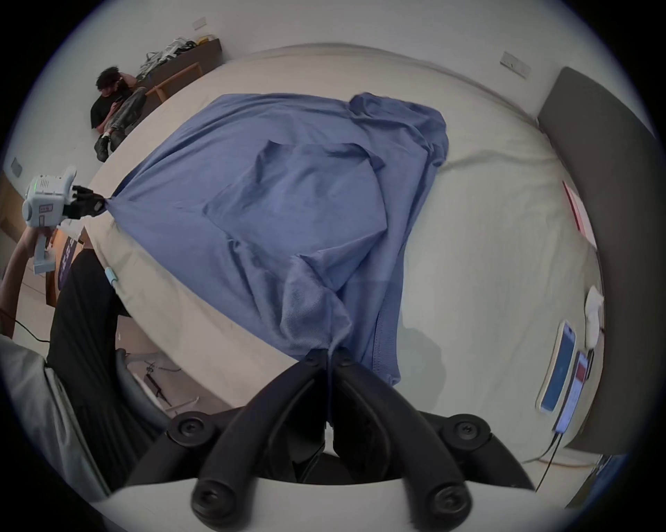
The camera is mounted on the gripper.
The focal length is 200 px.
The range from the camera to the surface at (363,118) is 11.1 inches.
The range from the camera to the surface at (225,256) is 8.0 inches.
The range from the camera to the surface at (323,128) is 11.1 inches.
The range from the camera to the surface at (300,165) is 9.8 inches.
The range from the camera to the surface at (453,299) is 8.1 inches.
